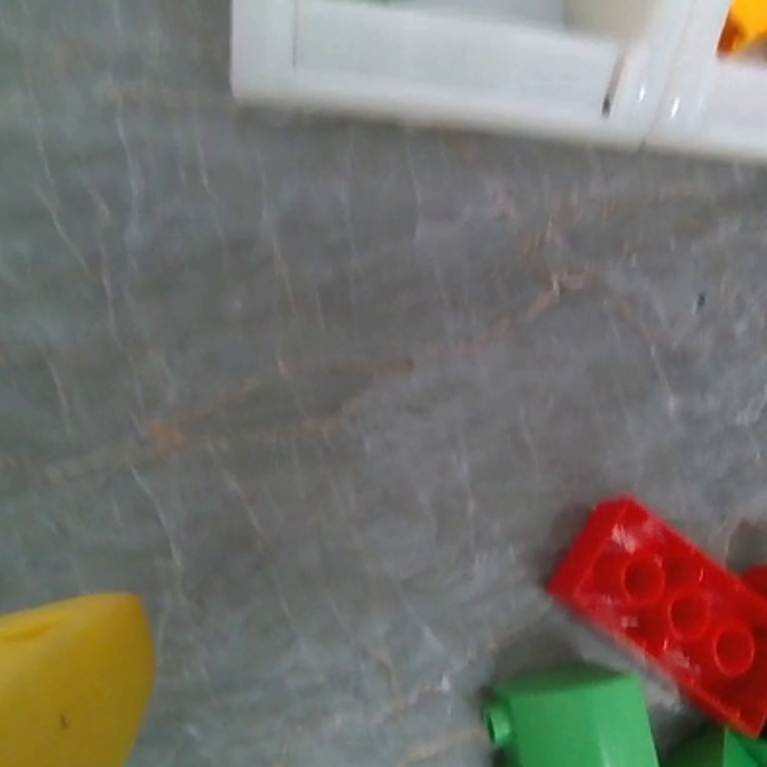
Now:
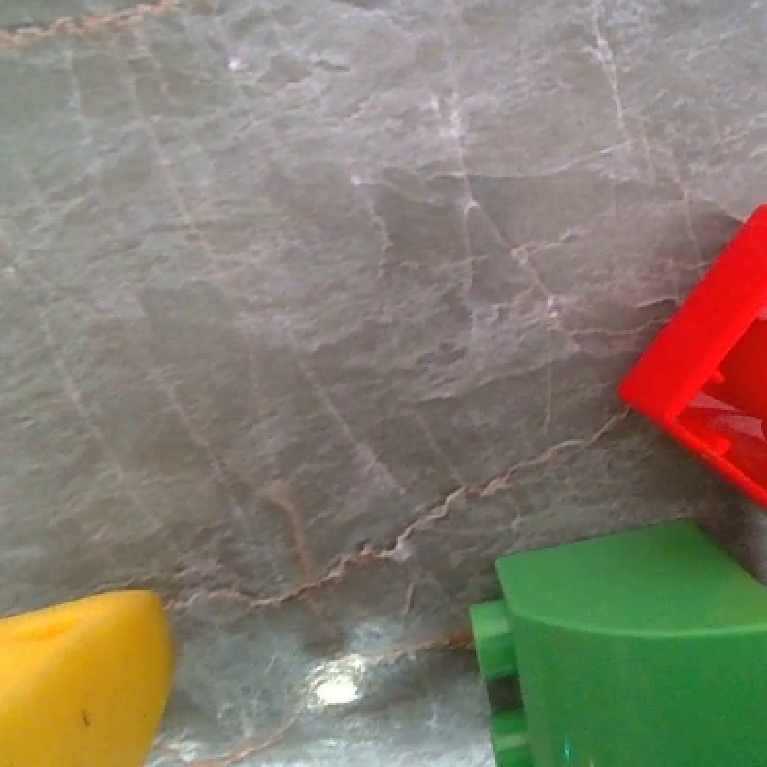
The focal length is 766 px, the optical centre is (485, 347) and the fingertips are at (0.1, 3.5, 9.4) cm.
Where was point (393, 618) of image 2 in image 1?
[441, 725]
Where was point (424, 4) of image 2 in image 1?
[449, 417]
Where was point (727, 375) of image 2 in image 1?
[593, 578]
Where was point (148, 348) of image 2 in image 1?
[323, 580]
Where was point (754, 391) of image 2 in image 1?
[606, 584]
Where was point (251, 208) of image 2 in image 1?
[374, 510]
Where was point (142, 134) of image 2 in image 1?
[325, 477]
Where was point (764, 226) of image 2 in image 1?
[603, 510]
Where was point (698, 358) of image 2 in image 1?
[579, 572]
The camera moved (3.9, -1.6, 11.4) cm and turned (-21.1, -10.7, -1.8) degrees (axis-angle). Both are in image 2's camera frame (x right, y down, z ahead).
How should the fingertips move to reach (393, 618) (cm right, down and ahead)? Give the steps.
Match in image 1: (441, 725)
Lens distortion: small
Without the rotation = (441, 725) rotated by (21.1, 10.7, 1.8) degrees = (577, 417)
Parallax in y = 417 - 618 = -201 px
Pixels from centre = 417 - 347 = 70 px
Depth = (focal length * move down - pixels from centre * move ahead) / parallax = (766 * (-1.6) - 70 * 11.4) / (-201) = (-1225.6 - 798) / (-201) = -2023.6 / (-201) = 10.1 cm
Right of the camera = (x - centre x) * depth / focal length = (393 - 485) * 10.1 / 766 = -1.2 cm
Down from the camera = (y - centre y) * depth / focal length = (618 - 347) * 10.1 / 766 = 3.6 cm
From the fingertips = (right, down, depth) - fingertips = (-1.2, 3.6, 10.1) - (0.1, 3.5, 9.4) = (-1.3, 0.1, 0.7) cm
If I closed now, would that point be between the fingertips? maybe
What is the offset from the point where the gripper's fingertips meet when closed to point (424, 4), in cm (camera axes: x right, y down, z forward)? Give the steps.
Match in image 1: (449, 417)
Lens distortion: small
Without the rotation = (449, 417) rotated by (21.1, 10.7, 1.8) degrees = (598, 129)
Parallax in x = 598 - 424 = 174 px
Pixels from centre = 598 - 485 = 113 px
Depth = (focal length * move right - pixels from centre * move ahead) / parallax = (766 * 3.9 - 113 * 11.4) / 174 = (2987.4 - 1288.2) / 174 = 1699.2 / 174 = 9.8 cm
Right of the camera = (x - centre x) * depth / focal length = (424 - 485) * 9.8 / 766 = -0.8 cm
Down from the camera = (y - centre y) * depth / focal length = (4 - 347) * 9.8 / 766 = -4.4 cm
From the fingertips = (right, down, depth) - fingertips = (-0.8, -4.4, 9.8) - (0.1, 3.5, 9.4) = (-0.9, -7.9, 0.4) cm
If I closed now, would that point be between the fingertips? no
